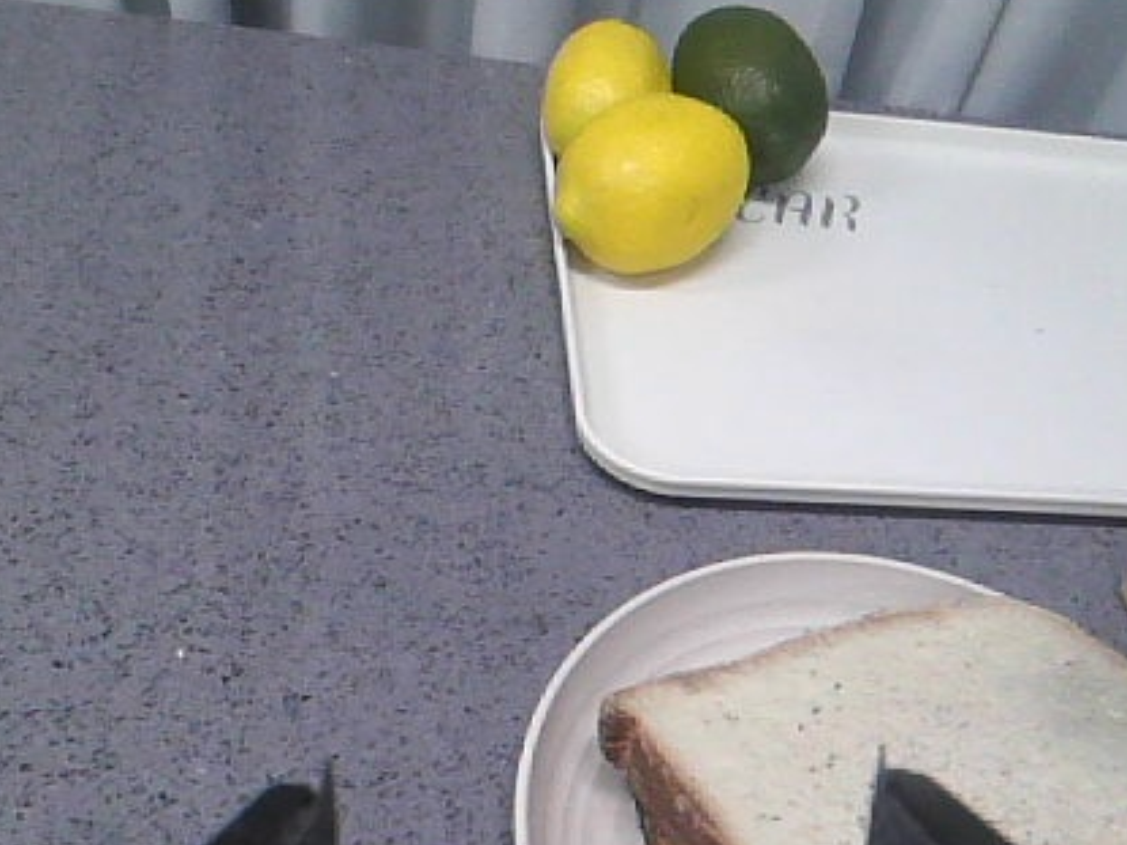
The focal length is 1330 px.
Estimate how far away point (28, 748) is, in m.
0.344
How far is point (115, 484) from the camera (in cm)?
41.3
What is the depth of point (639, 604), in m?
0.375
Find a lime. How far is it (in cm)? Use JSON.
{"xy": [740, 55], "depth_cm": 54.9}
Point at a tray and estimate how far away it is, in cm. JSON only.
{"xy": [992, 319], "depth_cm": 55.5}
